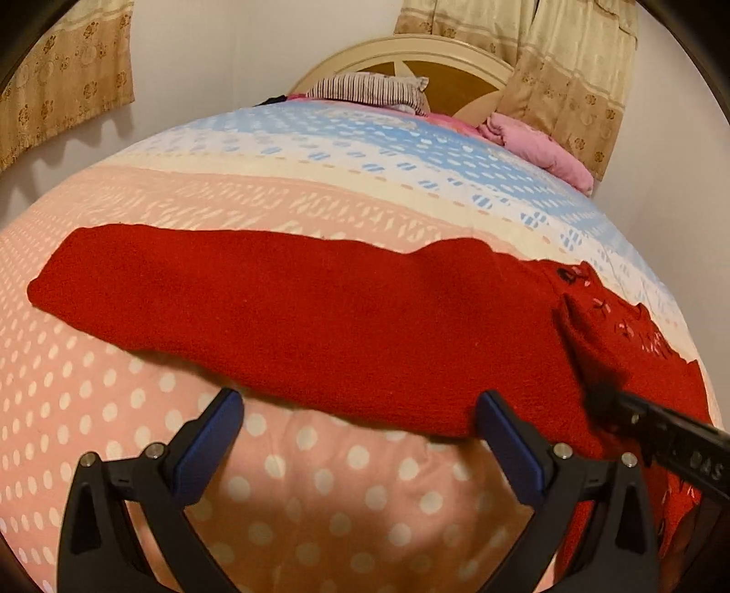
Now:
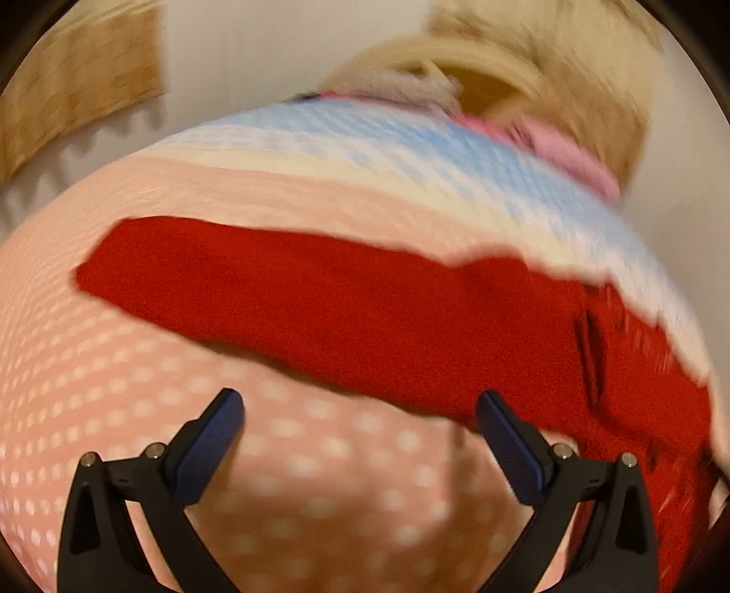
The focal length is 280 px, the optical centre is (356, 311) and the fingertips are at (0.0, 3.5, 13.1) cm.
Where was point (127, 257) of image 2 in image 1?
[78, 268]
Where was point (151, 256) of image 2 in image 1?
[100, 266]
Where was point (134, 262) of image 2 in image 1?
[84, 273]
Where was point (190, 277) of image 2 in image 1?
[135, 287]
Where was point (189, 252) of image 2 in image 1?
[137, 260]
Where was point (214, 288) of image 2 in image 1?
[156, 297]
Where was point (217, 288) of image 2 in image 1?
[159, 296]
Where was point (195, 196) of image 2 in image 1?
[151, 203]
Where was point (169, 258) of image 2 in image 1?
[117, 268]
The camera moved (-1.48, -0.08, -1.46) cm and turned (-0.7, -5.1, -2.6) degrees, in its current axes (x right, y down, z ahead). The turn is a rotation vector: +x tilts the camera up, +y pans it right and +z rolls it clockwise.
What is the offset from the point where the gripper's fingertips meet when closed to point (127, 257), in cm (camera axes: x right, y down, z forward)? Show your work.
In image 1: (78, 268)
Lens distortion: too large to triangulate
Estimated depth: about 16.3 cm
Right of the camera: about -18.0 cm
Down from the camera: about -4.3 cm
From the fingertips = (right, down, depth) - fingertips = (-18.0, -4.3, 16.3) - (0.0, 3.5, 13.1) = (-18.0, -7.8, 3.2) cm
Would the fingertips close on that exact spot? no
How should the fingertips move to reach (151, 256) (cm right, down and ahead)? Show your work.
In image 1: (100, 266)
Lens distortion: too large to triangulate
Estimated depth: about 16.6 cm
Right of the camera: about -15.4 cm
Down from the camera: about -4.2 cm
From the fingertips = (right, down, depth) - fingertips = (-15.4, -4.2, 16.6) - (0.0, 3.5, 13.1) = (-15.4, -7.7, 3.5) cm
Would the fingertips close on that exact spot? no
